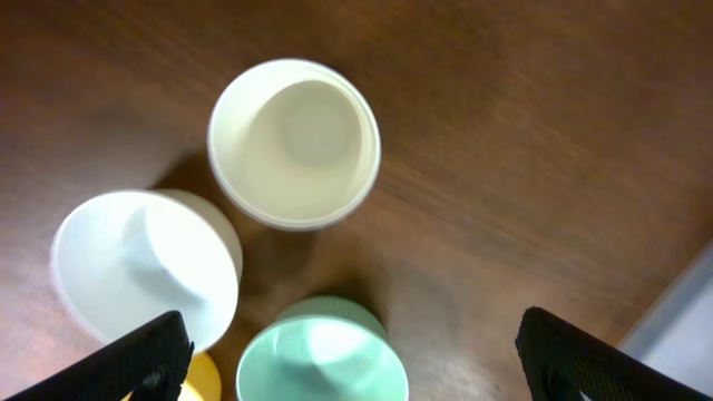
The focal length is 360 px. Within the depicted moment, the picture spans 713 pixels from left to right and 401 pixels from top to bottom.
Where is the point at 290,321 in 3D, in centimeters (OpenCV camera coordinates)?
(-4.4, 7.9, 23.7)

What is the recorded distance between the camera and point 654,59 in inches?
8.89

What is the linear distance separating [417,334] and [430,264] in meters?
0.06

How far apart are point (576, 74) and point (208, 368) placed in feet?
1.13

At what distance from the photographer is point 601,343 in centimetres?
7.1

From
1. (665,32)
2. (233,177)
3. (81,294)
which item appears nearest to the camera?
(233,177)

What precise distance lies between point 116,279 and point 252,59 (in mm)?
188

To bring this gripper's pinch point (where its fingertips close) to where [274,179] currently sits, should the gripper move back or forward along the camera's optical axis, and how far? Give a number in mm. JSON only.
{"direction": "forward", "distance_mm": 125}

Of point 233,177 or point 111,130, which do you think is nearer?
point 233,177

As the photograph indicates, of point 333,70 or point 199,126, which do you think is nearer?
point 333,70

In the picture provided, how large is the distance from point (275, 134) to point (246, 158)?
0.04 m

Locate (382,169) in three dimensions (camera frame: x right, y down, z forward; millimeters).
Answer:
(17, -22, 251)

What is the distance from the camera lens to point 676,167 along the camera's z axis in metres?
0.24

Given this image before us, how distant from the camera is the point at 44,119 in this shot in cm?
25.0

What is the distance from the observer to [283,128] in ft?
0.79

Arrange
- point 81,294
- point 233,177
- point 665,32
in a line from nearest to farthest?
point 233,177, point 665,32, point 81,294

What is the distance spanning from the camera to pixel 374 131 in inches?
9.23

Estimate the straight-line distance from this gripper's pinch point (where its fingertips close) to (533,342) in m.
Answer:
0.04

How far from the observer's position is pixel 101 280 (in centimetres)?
25.5

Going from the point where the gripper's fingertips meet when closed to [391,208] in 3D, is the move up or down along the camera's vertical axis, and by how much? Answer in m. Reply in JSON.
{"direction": "up", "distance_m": 0.029}

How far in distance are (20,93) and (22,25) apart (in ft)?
0.14

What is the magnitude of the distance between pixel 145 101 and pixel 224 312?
0.15 meters

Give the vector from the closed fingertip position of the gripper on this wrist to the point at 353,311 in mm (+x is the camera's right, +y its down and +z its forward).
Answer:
(-2, 46, 167)

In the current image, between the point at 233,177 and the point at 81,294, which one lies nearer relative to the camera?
the point at 233,177

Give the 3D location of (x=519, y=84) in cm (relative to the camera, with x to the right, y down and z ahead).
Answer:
(10.5, -7.6, 23.3)

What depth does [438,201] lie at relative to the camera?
0.841ft

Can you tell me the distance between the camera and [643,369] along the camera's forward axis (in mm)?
62
